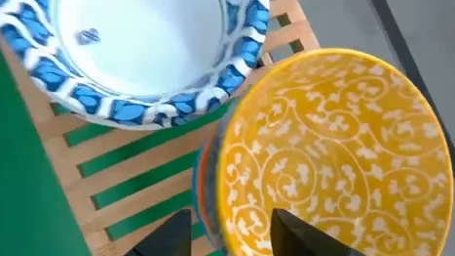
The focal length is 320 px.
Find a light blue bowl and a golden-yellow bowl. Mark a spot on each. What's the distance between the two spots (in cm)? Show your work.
Light blue bowl: pixel (61, 36), depth ≈ 23.3 cm
Golden-yellow bowl: pixel (334, 153), depth ≈ 18.2 cm
Gap in the image plane ≈ 20.2 cm
Depth gap = 23.3 - 18.2 = 5.1 cm
Straight-line distance = sqrt(gap in the image plane^2 + depth gap^2) = sqrt(20.2^2 + 5.1^2) = 20.8 cm
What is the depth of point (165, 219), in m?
0.255
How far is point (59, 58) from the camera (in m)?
0.220
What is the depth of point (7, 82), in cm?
34.5
